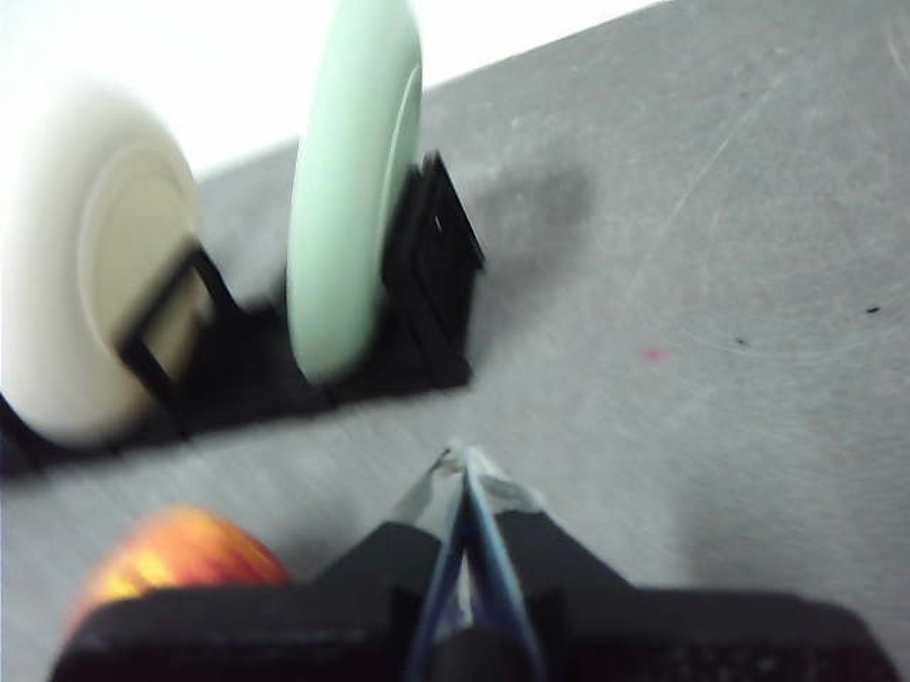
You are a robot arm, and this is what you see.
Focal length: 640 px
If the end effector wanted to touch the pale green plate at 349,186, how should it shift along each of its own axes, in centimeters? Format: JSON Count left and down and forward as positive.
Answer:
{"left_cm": 4.3, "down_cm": -3.9, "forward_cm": 12.9}
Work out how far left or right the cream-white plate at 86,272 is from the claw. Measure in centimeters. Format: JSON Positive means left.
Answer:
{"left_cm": 18.4}
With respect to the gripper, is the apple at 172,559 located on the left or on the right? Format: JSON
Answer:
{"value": "left"}
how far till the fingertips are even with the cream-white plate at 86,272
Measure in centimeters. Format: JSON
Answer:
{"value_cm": 18.9}
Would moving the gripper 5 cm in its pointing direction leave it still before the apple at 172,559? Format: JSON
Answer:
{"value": true}
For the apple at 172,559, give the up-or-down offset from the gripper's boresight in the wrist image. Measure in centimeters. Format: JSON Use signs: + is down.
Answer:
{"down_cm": 8.1}
